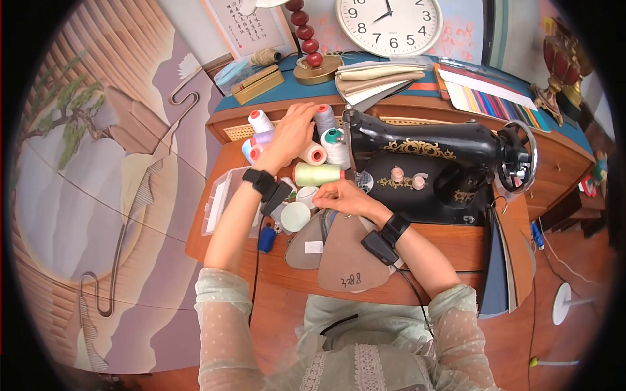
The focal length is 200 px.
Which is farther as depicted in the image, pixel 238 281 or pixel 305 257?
pixel 305 257

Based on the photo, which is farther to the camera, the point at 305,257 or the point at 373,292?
the point at 305,257

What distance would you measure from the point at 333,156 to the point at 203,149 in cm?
91.2

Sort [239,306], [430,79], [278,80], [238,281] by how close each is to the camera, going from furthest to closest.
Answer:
[278,80] > [430,79] > [238,281] > [239,306]

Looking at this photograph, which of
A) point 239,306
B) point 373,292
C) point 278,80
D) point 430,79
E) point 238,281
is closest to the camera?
point 239,306

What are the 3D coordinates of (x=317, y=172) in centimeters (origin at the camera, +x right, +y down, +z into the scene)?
(0.1, -6.1, 42.3)

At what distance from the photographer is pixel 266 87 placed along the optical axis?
1.725 feet

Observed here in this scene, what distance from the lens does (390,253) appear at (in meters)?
0.319

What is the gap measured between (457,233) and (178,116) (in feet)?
3.893

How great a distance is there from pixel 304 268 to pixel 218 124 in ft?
1.816

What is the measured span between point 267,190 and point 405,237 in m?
0.246

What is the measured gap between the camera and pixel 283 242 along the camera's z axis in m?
0.423

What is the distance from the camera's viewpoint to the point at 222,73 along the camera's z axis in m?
0.554

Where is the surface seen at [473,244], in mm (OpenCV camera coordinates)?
(323, 89, 314)

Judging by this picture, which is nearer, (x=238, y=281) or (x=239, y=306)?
(x=239, y=306)

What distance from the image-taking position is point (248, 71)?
61.5 cm

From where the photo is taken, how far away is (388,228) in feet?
1.086

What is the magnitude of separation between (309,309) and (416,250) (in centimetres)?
43.3

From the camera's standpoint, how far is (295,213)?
41.6 cm

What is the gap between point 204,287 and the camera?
0.223 meters

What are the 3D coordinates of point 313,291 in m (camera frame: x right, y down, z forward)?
(-0.007, 0.178, 0.370)

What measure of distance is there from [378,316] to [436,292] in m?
0.345

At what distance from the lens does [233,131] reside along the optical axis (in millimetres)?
627
